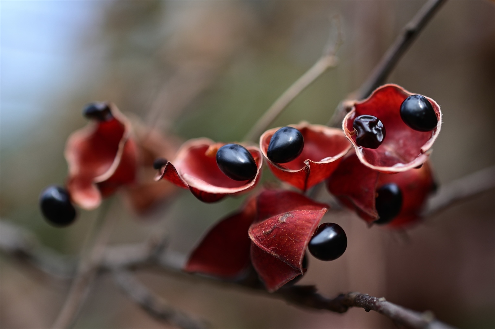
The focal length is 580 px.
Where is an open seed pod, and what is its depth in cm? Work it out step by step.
Position in the image: (264, 239)
Edge pixels: (187, 271), (325, 210)
Size in the image = √((325 - 187)² + (271 - 210)²) = 151 px
True size ≈ 2.0 cm
Distance = focal length × true size / size in the image = 580 × 2.0 / 151 = 7.7 cm
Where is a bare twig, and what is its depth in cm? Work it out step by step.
Position in the image: (298, 86)
Edge pixels: (249, 139), (341, 31)
Size in the image = √((341 - 249)² + (139 - 31)²) = 142 px
True size ≈ 2.6 cm
Distance = focal length × true size / size in the image = 580 × 2.6 / 142 = 10.6 cm
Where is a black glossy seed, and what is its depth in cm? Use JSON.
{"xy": [388, 202], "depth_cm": 8.2}
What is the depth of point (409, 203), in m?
0.092
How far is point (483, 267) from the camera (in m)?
0.141
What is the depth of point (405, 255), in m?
0.150
